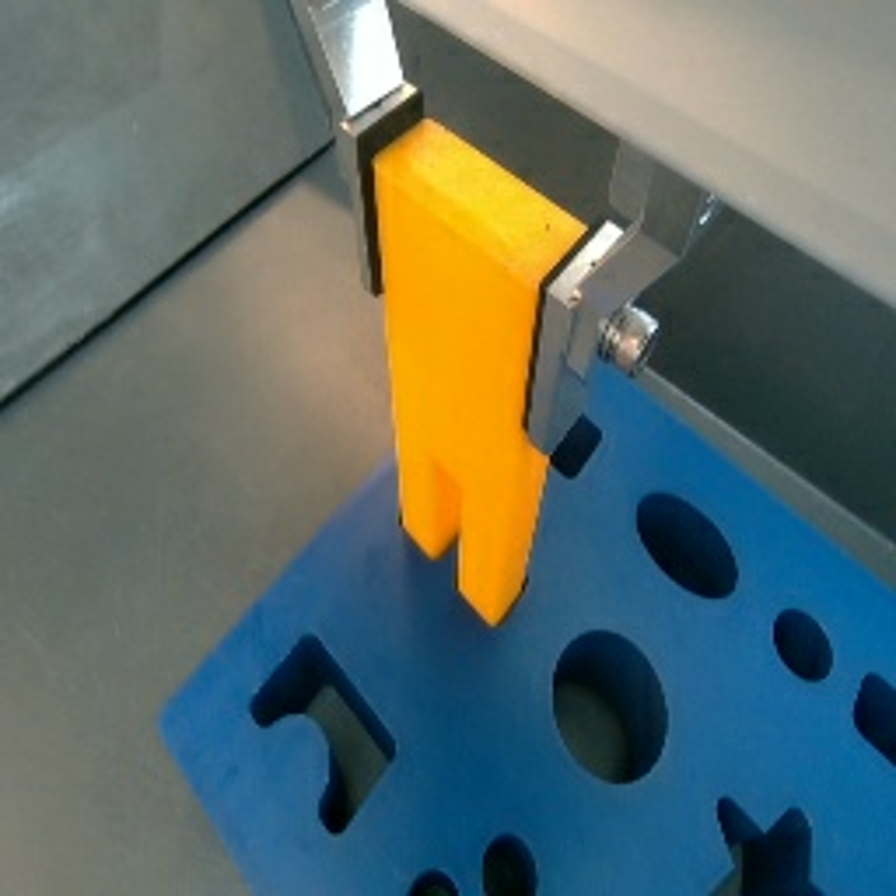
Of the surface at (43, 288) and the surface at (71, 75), the surface at (43, 288) is lower.
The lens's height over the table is 0.256 m.
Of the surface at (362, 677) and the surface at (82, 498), the surface at (362, 677) is higher.
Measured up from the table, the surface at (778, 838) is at 0.030 m.
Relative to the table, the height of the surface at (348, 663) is 0.049 m.
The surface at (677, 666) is 0.049 m above the table.
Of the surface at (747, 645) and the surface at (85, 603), the surface at (85, 603) is lower.
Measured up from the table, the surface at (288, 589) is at 0.049 m.
